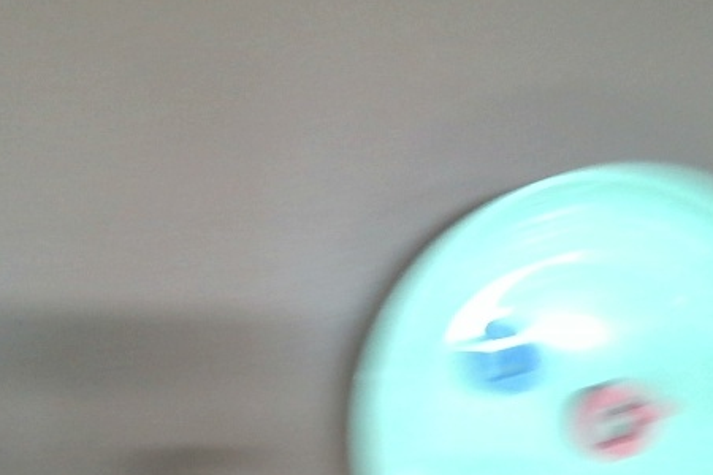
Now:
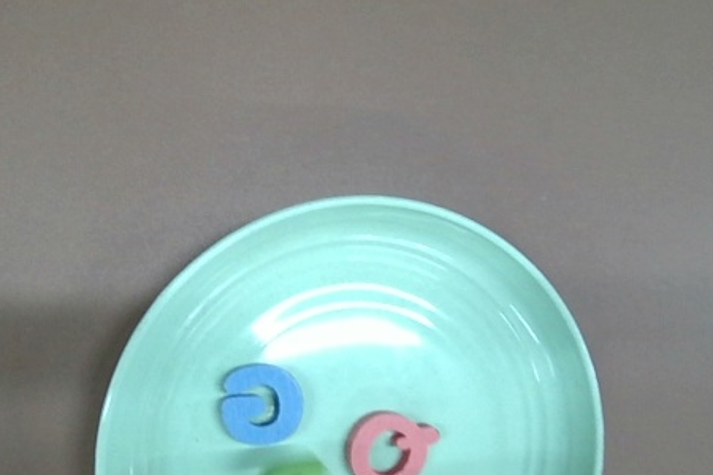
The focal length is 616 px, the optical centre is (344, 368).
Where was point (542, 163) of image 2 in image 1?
out of view
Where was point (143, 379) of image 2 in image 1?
[404, 318]
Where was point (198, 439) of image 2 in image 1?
[437, 383]
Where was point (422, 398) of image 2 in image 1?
[646, 373]
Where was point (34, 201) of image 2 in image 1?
[321, 155]
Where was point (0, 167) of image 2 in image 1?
[298, 123]
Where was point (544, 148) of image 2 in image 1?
out of view
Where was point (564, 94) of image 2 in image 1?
out of view
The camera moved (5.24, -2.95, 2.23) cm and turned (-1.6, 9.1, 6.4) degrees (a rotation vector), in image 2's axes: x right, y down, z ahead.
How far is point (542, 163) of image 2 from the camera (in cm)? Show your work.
In image 1: out of view, so can't triangulate
Depth by eye ≈ 26.4 cm
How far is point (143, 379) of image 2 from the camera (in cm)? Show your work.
In image 1: (404, 318)
Lens distortion: small
Corrected for the turn = (404, 318) rotated by (1.6, -9.1, -6.4) degrees = (299, 300)
Shift in x = 299 - 143 = 156 px
Pixels from centre = 299 - 344 = -45 px
Depth = (focal length · move right - pixels from centre · move ahead) / shift = (616 · 5.24 - (-45) · 2.23) / 156 = (3227.84 - (-100.35)) / 156 = 3328.19 / 156 = 21.3 cm
